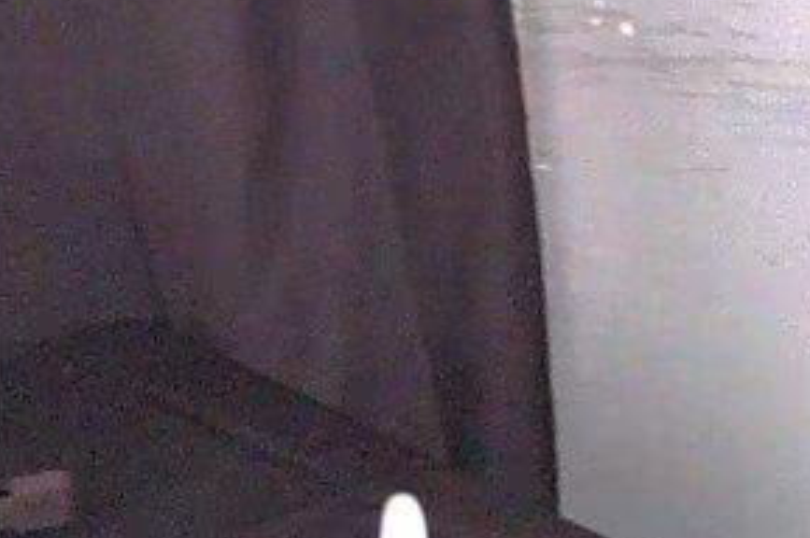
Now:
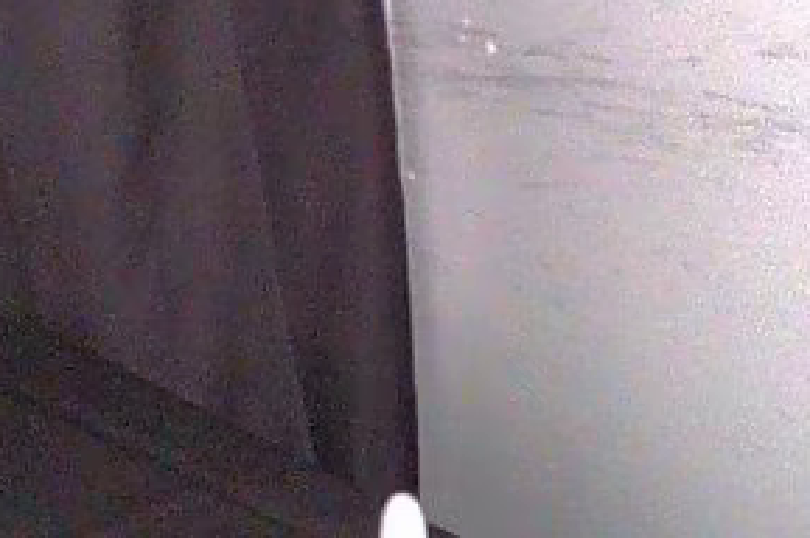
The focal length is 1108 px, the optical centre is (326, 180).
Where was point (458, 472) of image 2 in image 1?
[603, 474]
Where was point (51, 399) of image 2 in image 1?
[185, 402]
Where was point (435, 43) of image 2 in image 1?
[565, 27]
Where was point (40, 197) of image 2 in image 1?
[166, 199]
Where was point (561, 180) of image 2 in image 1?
[706, 165]
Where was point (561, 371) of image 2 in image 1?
[711, 366]
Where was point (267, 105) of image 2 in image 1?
[392, 97]
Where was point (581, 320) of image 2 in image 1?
[731, 313]
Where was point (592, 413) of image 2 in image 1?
[746, 410]
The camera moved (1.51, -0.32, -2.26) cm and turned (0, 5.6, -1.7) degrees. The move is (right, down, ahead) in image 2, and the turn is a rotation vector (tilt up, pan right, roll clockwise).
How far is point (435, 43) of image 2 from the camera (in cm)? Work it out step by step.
In image 1: (565, 27)
Lens distortion: small
Without the rotation = (565, 27) rotated by (0, -5.6, 1.7) degrees = (458, 35)
Disparity in x = 458 - 435 = 23 px
Pixels from centre = 458 - 326 = 132 px
Depth = (focal length * move right - pixels from centre * move ahead) / disparity = (1108 * 1.51 - 132 * (-2.26)) / 23 = (1673.08 - (-298.32)) / 23 = 1971.4 / 23 = 85.7 cm
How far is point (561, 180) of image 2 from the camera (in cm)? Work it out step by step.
In image 1: (706, 165)
Lens distortion: small
Without the rotation = (706, 165) rotated by (0, -5.6, 1.7) degrees = (589, 175)
Disparity in x = 589 - 561 = 28 px
Pixels from centre = 589 - 326 = 263 px
Depth = (focal length * move right - pixels from centre * move ahead) / disparity = (1108 * 1.51 - 263 * (-2.26)) / 28 = (1673.08 - (-594.38)) / 28 = 2267.46 / 28 = 81.0 cm
